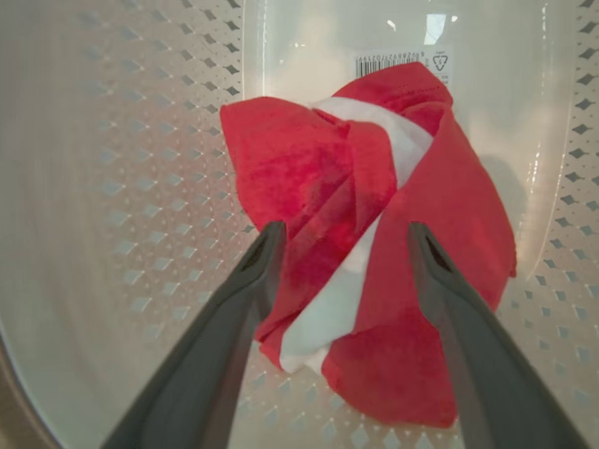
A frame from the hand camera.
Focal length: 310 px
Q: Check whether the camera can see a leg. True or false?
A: false
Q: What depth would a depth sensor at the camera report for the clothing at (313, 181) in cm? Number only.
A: 13.0
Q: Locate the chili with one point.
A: chili not found
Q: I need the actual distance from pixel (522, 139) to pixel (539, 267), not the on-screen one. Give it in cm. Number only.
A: 8.0
